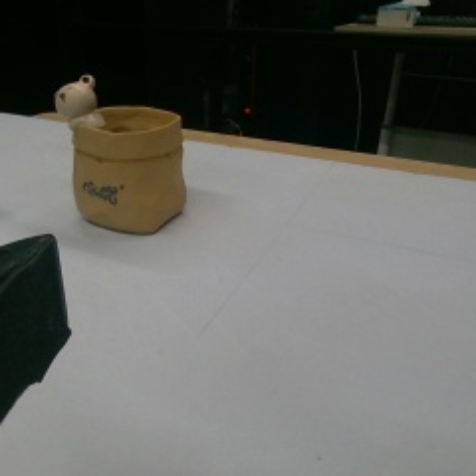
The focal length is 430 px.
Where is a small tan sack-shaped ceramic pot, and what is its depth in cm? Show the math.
Location: (129, 193)
Opposite edges: (74, 170), (181, 170)
Size in pixels = 181 - 74 = 107 px
Actual size ≈ 7.6 cm
Distance from the camera = focal length × actual size / size in pixels = 430 × 7.6 / 107 = 30.5 cm
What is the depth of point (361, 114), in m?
1.675
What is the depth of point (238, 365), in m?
0.202
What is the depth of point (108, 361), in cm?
20.6
